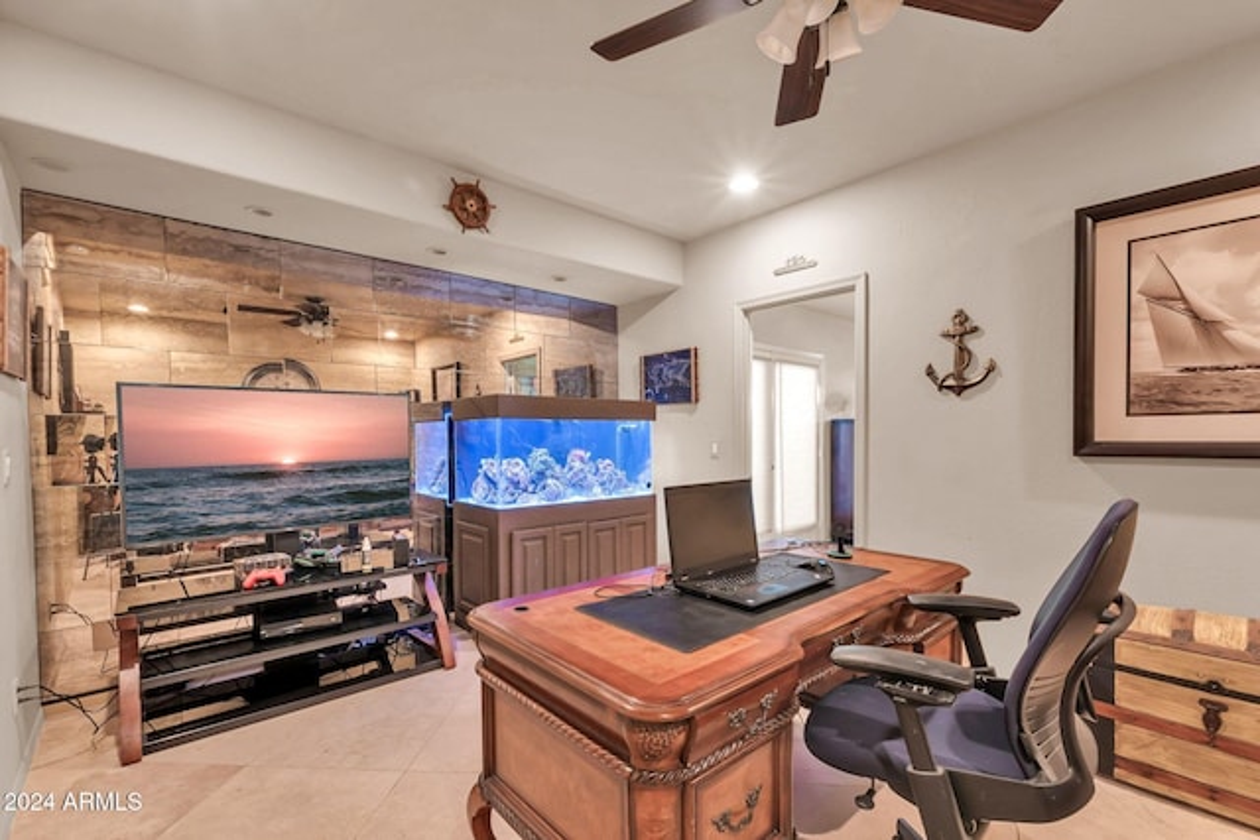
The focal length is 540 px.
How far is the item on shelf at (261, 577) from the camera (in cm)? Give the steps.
Edges: (242, 581), (287, 576)
Actual size: about 20.4 cm
Apparent size = sqrt((287 - 242)^2 + (581 - 576)^2) = 45 px
Depth = focal length * actual size / apparent size = 540 * 20.4 / 45 = 244.8 cm
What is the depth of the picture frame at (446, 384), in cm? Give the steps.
Edges: (446, 363), (446, 401)
Actual size: about 25.3 cm
Apparent size = 401 - 363 = 38 px
Depth = focal length * actual size / apparent size = 540 * 25.3 / 38 = 359.5 cm
